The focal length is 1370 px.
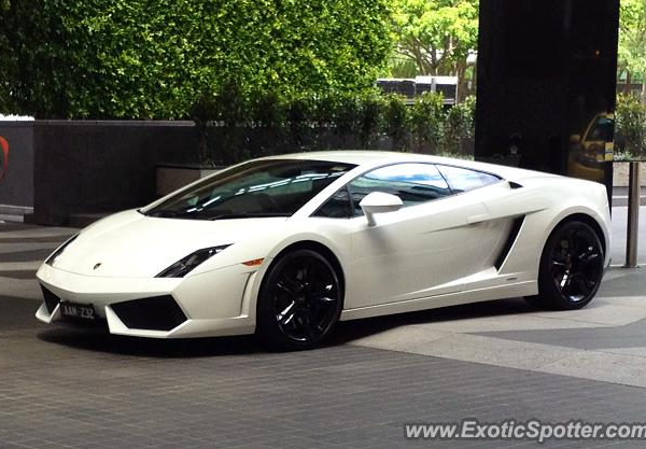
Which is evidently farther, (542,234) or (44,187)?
(44,187)

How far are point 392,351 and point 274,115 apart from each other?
11511mm

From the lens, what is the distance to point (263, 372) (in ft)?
28.1

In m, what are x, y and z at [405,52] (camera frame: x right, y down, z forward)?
(3.40, -7.11, 56.42)

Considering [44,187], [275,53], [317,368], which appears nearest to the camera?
[317,368]

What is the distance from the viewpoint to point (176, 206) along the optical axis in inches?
402

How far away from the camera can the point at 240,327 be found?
357 inches

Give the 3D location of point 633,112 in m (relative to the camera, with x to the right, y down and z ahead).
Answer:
(6.43, -2.32, 28.32)

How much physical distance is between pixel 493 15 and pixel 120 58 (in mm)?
8268

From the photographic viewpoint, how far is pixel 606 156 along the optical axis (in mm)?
14044

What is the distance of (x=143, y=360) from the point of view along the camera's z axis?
29.3 feet

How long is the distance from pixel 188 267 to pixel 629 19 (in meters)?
41.9

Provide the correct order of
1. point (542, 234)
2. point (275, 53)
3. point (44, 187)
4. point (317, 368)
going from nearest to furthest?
point (317, 368), point (542, 234), point (44, 187), point (275, 53)

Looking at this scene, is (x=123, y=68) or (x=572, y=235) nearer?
(x=572, y=235)

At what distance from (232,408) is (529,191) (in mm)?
4172

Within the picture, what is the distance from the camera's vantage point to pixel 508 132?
14.3 meters

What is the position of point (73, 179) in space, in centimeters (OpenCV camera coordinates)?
(-351, -64, 1926)

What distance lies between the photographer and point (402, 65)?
199 feet

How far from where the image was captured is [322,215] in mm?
9562

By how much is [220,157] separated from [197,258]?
1135cm

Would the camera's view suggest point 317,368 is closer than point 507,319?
Yes

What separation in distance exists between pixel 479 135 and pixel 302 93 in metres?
9.85

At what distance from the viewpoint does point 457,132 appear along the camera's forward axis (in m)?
24.8
